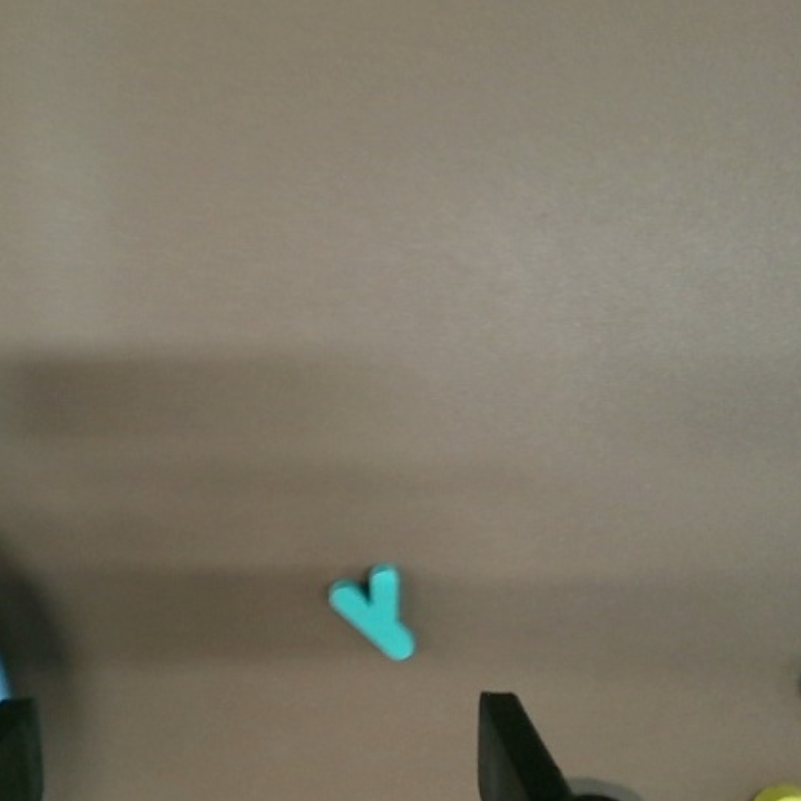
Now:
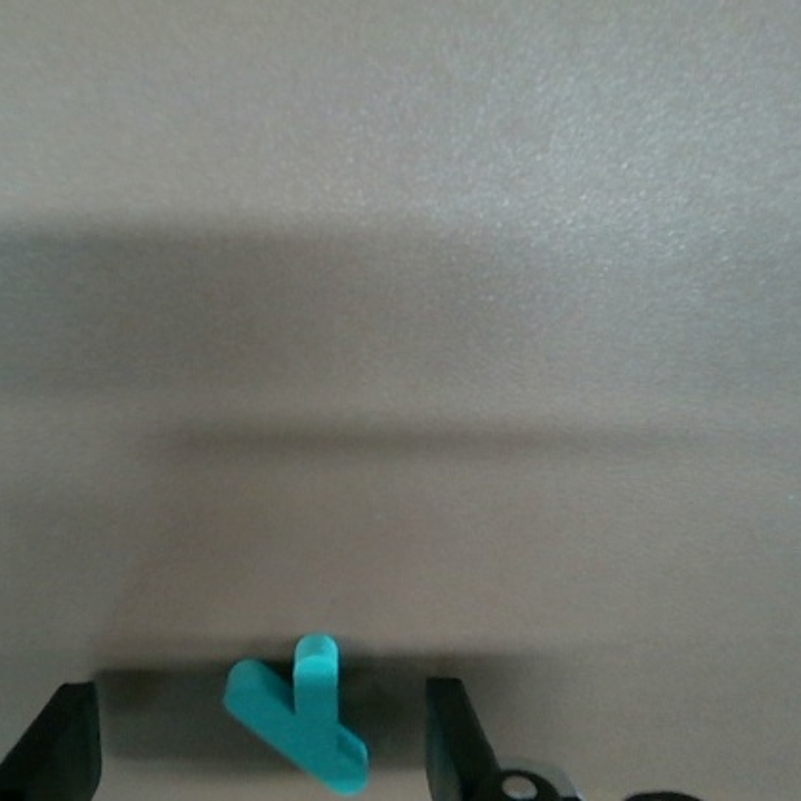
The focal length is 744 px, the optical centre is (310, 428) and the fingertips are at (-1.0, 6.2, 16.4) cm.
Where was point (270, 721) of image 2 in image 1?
[356, 612]
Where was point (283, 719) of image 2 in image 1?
[363, 610]
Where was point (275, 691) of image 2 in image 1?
[358, 595]
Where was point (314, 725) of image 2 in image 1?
[382, 616]
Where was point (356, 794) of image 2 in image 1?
[405, 658]
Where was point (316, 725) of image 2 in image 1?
[383, 616]
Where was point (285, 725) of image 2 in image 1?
[363, 613]
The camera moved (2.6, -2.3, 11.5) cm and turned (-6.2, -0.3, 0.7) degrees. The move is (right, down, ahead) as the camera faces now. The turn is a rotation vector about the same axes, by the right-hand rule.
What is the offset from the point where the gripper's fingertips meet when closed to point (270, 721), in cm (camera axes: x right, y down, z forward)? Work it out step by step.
In image 1: (356, 612)
Lens distortion: small
With the camera's turn undone = (356, 612) rotated by (6.2, 0.3, -0.7) degrees = (361, 528)
Parallax in y = 528 − 721 = -193 px
Pixels from centre = 528 − 428 = 100 px
Depth = (focal length × move down − pixels from centre × move ahead) ÷ parallax = (744 × (-2.3) − 100 × 11.5) ÷ (-193) = (-1711.2 − 1150) ÷ (-193) = -2861.2 ÷ (-193) = 14.8 cm
Right of the camera = (x − centre x) × depth ÷ focal length = (270 − 310) × 14.8 ÷ 744 = -0.8 cm
Down from the camera = (y − centre y) × depth ÷ focal length = (721 − 428) × 14.8 ÷ 744 = 5.8 cm
Offset = (right, down, depth) − fingertips = (-0.8, 5.8, 14.8) − (-1.0, 6.2, 16.4) = (0.2, -0.4, -1.6) cm
Between the fingers? yes
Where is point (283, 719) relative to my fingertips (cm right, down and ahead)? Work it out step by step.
In image 1: (363, 610)
Lens distortion: small
With the camera's turn undone = (363, 610) rotated by (6.2, 0.3, -0.7) degrees = (368, 526)
Parallax in y = 526 − 719 = -193 px
Pixels from centre = 526 − 428 = 98 px
Depth = (focal length × move down − pixels from centre × move ahead) ÷ parallax = (744 × (-2.3) − 98 × 11.5) ÷ (-193) = (-1711.2 − 1127) ÷ (-193) = -2838.2 ÷ (-193) = 14.7 cm
Right of the camera = (x − centre x) × depth ÷ focal length = (283 − 310) × 14.7 ÷ 744 = -0.5 cm
Down from the camera = (y − centre y) × depth ÷ focal length = (719 − 428) × 14.7 ÷ 744 = 5.7 cm
Offset = (right, down, depth) − fingertips = (-0.5, 5.7, 14.7) − (-1.0, 6.2, 16.4) = (0.5, -0.5, -1.7) cm
Between the fingers? yes
